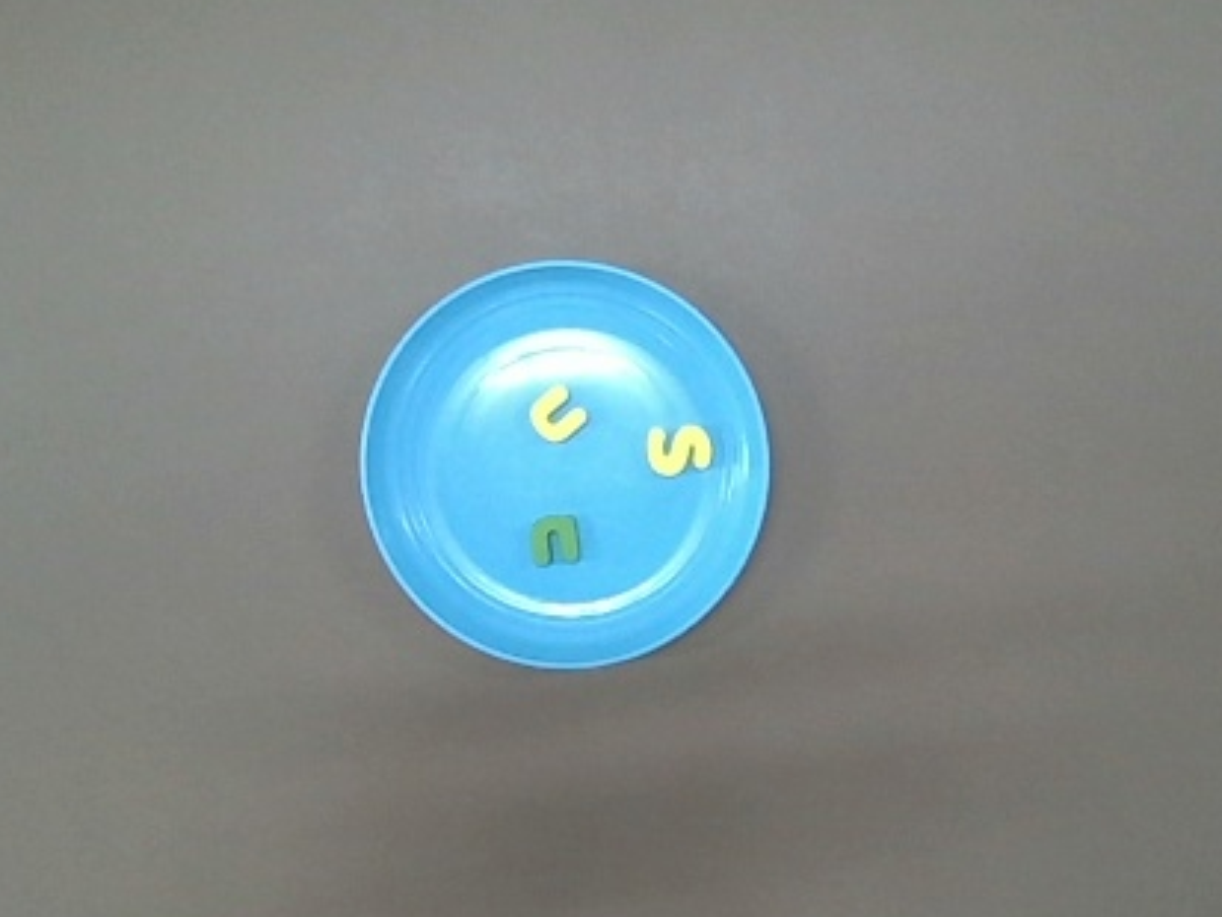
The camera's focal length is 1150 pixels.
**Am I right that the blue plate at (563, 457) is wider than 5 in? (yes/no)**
Yes.

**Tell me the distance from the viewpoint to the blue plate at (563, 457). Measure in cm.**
It's roughly 56.9 cm from the lens.

